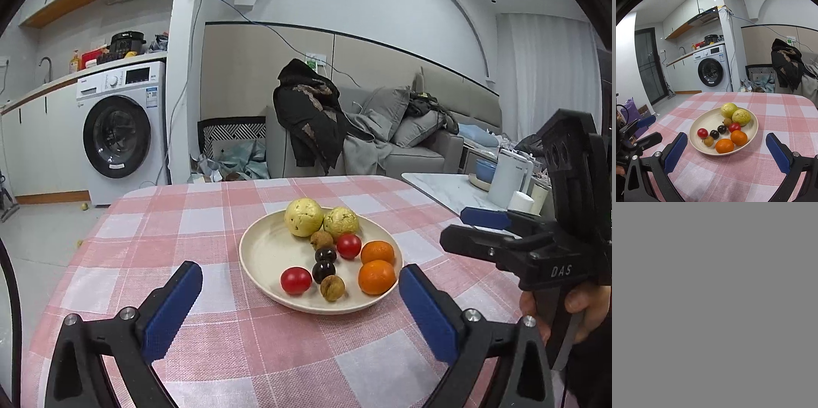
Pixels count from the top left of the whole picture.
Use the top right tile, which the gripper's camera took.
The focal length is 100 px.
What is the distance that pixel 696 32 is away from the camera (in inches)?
76.50

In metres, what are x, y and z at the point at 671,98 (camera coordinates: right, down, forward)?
(-1.263, -0.077, 2.400)

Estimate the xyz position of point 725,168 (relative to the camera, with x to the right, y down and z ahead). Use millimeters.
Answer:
(15, 141, 163)

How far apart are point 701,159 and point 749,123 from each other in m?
0.168

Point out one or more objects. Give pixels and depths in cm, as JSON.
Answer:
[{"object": "cream plate", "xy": [706, 121], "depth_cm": 32.4}]

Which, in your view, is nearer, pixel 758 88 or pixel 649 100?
pixel 758 88

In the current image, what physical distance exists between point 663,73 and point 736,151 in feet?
8.989

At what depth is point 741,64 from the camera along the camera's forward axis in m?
1.457

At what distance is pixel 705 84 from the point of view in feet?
5.369

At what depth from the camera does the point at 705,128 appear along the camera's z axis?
296 mm

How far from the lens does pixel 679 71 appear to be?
2086 millimetres

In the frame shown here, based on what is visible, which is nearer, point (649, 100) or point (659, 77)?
point (649, 100)

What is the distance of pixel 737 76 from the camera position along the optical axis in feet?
4.514

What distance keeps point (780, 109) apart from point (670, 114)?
19.84 inches

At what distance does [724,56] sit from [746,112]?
1.241 m

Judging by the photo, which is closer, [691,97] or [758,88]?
[691,97]

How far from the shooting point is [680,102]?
194.4cm

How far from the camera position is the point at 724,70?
138.1cm
